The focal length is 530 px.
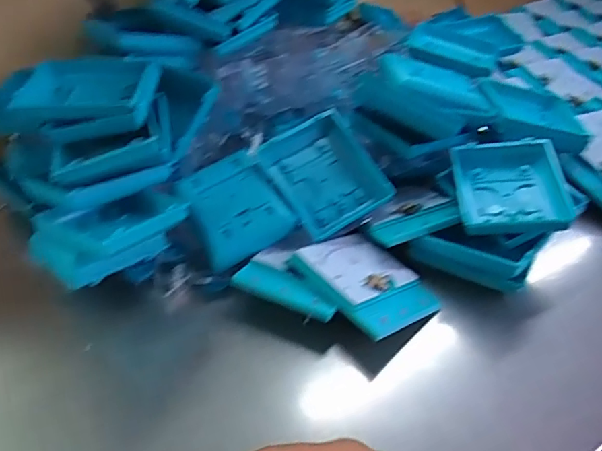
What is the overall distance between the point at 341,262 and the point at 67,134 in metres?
0.281

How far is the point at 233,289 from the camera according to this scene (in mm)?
490

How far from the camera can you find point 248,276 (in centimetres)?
48.2

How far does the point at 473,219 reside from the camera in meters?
0.505

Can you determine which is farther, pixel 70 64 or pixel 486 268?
pixel 70 64

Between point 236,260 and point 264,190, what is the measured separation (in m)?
0.078

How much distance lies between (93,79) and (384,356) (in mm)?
398

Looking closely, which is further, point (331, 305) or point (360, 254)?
point (360, 254)

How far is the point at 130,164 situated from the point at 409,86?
0.946 ft

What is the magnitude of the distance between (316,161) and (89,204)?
22.5 centimetres

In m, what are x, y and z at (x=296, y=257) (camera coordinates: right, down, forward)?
(-0.004, 0.029, 0.485)

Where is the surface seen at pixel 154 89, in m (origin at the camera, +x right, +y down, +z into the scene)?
(-0.152, -0.141, 0.548)

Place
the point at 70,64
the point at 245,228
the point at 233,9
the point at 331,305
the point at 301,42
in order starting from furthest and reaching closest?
the point at 301,42, the point at 233,9, the point at 70,64, the point at 245,228, the point at 331,305

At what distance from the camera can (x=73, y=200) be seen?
1.523ft

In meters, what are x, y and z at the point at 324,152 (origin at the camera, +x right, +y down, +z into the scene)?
(0.024, -0.077, 0.555)

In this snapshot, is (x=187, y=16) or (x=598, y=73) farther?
(x=598, y=73)

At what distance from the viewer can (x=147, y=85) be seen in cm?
52.8

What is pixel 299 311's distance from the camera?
45.6 centimetres

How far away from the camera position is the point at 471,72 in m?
0.655

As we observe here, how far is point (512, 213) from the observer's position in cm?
50.2

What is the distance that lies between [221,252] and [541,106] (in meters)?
0.448

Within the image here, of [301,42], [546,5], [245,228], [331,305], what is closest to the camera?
[331,305]

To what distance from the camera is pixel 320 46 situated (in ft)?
2.565
